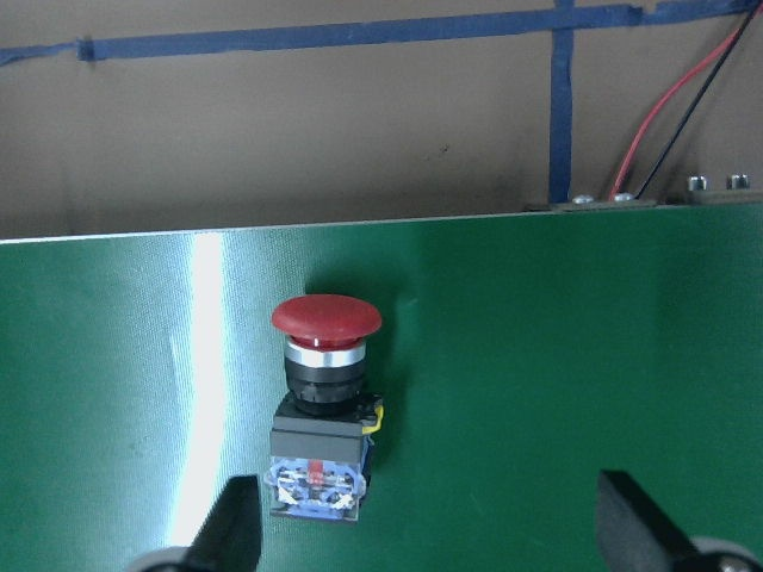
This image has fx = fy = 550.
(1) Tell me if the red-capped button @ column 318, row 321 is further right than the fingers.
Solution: No
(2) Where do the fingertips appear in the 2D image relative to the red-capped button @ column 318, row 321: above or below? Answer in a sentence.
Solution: In the 2D image, the fingertips are below the red-capped button @ column 318, row 321.
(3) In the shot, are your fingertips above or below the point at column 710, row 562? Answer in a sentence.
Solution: The fingertips appear above the point at column 710, row 562 in the shot.
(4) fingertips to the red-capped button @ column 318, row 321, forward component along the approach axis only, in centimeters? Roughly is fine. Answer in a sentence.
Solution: In the pointing direction, the distance still to close between the jaws and the red-capped button @ column 318, row 321 is 4 centimeters.
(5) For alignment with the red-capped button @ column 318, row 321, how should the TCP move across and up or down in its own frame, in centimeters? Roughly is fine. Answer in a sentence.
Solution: The sideways and vertical offset from the gripper's axis to the red-capped button @ column 318, row 321 is 3 centimeters left and 4 centimeters up.
